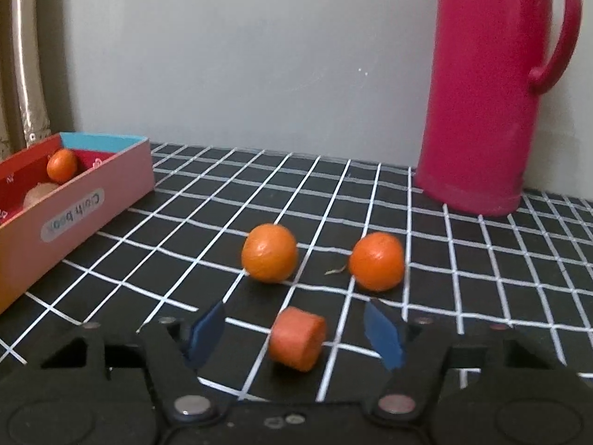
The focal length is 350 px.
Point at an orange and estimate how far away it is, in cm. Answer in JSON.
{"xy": [268, 252], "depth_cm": 21.9}
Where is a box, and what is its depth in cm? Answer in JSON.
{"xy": [32, 239], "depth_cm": 20.9}
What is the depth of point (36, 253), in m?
0.21
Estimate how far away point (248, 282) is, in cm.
23.8
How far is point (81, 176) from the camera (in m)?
0.25
